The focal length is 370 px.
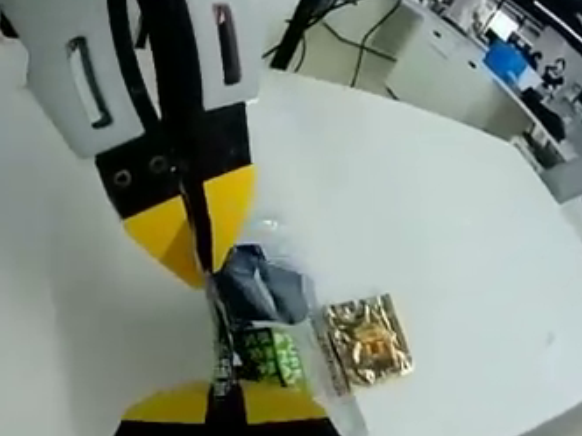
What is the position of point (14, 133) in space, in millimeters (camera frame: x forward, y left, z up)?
(213, 200, 64)

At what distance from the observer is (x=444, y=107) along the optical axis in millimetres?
2373

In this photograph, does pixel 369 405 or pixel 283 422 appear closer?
pixel 283 422

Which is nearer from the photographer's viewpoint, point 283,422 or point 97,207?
point 283,422

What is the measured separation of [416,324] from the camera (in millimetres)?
277

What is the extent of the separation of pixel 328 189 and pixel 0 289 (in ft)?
0.882

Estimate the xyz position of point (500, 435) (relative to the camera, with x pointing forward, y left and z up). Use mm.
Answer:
(243, -190, -182)

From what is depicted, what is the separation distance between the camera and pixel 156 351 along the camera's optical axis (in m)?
0.176

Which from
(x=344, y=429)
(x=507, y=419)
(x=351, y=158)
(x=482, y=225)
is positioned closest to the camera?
(x=344, y=429)

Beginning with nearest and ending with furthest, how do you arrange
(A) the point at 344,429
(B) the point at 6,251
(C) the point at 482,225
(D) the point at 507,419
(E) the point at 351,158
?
1. (B) the point at 6,251
2. (A) the point at 344,429
3. (D) the point at 507,419
4. (E) the point at 351,158
5. (C) the point at 482,225

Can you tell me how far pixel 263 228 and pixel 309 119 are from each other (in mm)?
185

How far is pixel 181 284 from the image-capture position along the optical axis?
20.7 cm

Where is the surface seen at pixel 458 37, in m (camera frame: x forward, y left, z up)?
(2.472, -1.374, 1.391)

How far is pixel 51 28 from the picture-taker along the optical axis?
7.1 centimetres

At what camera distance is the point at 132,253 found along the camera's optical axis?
0.672ft

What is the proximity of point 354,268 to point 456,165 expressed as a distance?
356mm

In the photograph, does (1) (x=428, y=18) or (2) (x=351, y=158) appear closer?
(2) (x=351, y=158)

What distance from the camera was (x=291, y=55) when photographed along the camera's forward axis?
0.695 m

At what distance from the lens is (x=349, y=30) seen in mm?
3126

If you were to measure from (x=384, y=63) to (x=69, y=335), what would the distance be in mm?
3636

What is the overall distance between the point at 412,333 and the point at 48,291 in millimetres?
253

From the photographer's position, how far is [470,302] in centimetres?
33.3

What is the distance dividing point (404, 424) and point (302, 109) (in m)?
0.335
